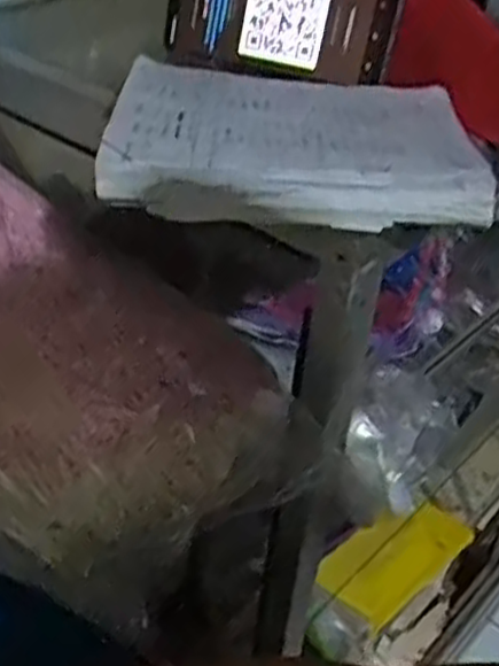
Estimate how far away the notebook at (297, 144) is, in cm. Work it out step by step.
Endpoints: (100, 139), (497, 182)
Actual size ≈ 23.2 cm
Size in the image = √((497 - 100)² + (182 - 139)²) = 399 px
Focal length ≈ 850 px
Distance = focal length · actual size / size in the image = 850 · 23.2 / 399 = 49.4 cm
